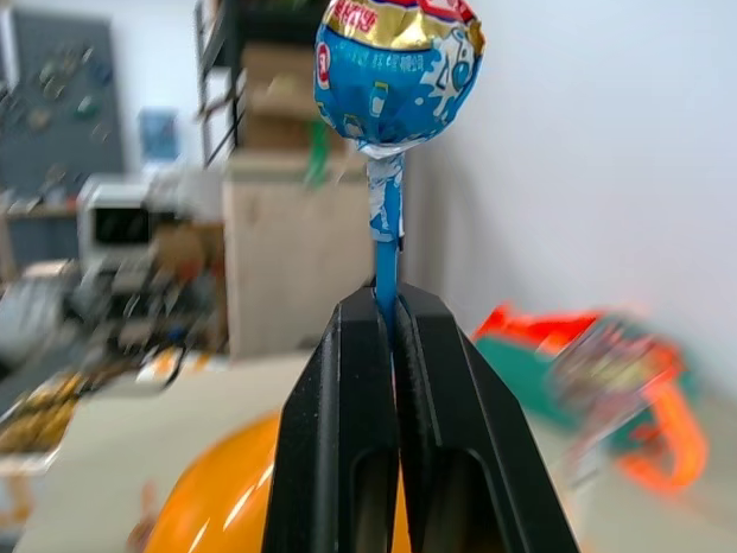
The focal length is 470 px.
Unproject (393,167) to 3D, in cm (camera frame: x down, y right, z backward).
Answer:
(-2.3, 0.5, -9.7)

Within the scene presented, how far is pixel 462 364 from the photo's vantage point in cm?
7.0

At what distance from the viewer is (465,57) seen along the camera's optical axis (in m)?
0.093

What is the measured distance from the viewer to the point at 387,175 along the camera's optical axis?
97 millimetres

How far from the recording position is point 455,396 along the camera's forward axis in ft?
0.212

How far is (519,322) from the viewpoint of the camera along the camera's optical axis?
1.856ft

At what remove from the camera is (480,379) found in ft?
0.223

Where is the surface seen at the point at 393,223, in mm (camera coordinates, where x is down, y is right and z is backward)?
(-10, 5, -91)

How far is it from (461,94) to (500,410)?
6.4 cm

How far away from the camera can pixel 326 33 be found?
0.097 metres

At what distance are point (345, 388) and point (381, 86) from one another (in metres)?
0.060

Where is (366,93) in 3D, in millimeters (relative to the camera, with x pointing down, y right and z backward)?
(-37, 0, -93)

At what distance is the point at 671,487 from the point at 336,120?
0.449m

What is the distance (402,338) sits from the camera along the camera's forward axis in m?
0.078

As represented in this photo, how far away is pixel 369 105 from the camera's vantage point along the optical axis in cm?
9.4
